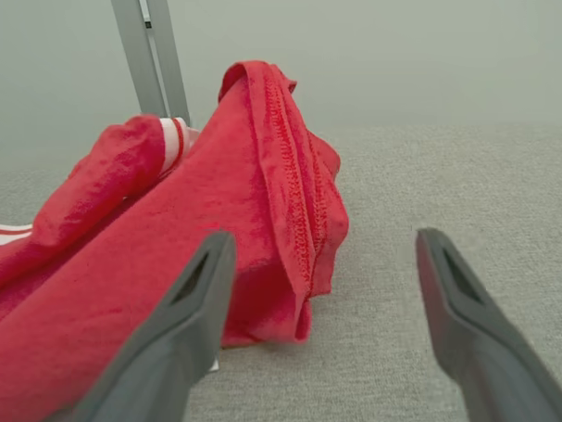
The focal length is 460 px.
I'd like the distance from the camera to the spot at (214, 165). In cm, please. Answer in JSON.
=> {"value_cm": 22.6}
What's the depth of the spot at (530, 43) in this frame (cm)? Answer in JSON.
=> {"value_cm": 66.9}
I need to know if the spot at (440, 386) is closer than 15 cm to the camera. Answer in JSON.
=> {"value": false}
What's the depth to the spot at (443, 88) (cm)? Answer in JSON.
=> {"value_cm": 71.0}
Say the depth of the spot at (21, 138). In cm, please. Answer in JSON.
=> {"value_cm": 78.0}
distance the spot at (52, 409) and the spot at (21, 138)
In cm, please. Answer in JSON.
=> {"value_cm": 70.4}
